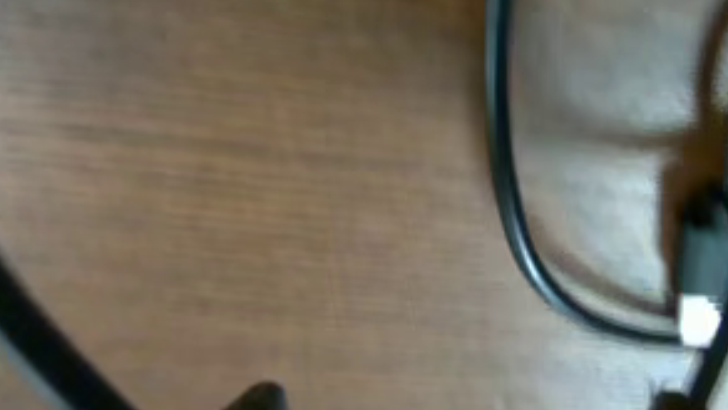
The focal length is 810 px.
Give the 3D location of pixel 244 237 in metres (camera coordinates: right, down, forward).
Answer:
(-0.017, 0.005, 0.127)

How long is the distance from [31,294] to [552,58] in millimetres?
89

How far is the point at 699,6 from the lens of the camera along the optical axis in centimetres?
9.8

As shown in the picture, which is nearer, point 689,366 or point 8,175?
point 8,175

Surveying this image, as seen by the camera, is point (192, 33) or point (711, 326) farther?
point (711, 326)

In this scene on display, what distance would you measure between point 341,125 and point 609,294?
55mm

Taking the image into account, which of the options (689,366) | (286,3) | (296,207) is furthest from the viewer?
(689,366)

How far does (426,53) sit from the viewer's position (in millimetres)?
105

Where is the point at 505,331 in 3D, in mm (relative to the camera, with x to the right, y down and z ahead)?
(25, 22, 139)

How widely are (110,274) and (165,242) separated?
1.1cm

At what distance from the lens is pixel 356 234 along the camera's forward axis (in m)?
0.126

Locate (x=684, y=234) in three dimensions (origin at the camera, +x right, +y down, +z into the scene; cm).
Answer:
(5.0, 0.5, 12.2)

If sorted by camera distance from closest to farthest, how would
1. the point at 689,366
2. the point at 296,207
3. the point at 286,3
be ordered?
the point at 286,3 < the point at 296,207 < the point at 689,366

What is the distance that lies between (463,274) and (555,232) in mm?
17

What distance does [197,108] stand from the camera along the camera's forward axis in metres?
0.112

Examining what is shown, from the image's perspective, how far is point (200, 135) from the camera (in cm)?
11.5

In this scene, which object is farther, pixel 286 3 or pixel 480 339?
pixel 480 339

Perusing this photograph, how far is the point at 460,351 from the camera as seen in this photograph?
14.3 cm

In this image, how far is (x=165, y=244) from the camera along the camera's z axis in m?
0.129

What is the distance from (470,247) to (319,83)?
3.7 cm

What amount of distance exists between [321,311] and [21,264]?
0.046m

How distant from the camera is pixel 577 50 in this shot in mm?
103

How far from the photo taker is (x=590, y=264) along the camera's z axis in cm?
12.9
